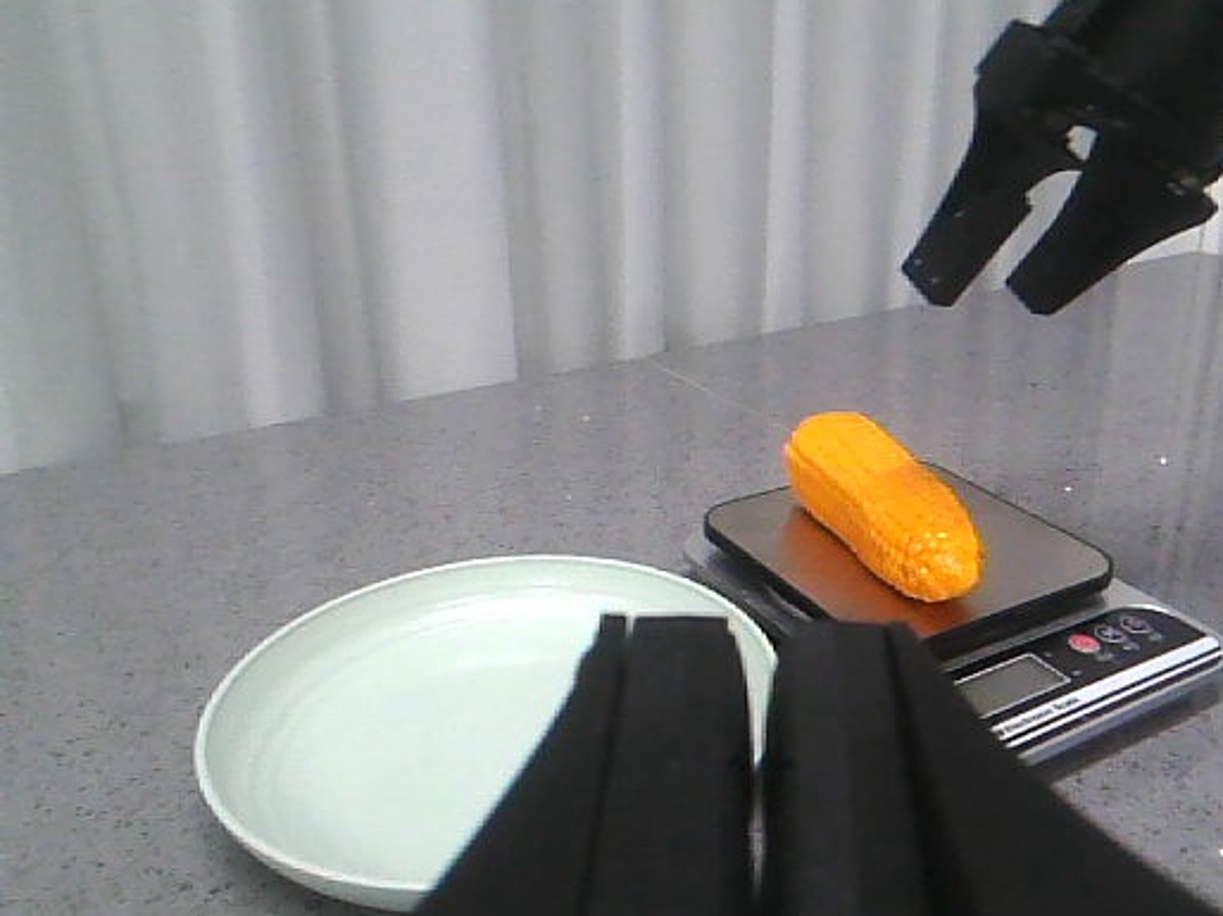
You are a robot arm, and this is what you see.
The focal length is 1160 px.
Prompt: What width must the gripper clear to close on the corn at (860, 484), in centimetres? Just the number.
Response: 4.5

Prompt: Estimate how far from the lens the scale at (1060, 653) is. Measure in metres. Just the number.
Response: 0.450

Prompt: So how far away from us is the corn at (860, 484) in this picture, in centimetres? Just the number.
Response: 48.1

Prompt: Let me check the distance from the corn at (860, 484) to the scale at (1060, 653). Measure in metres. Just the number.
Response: 0.102

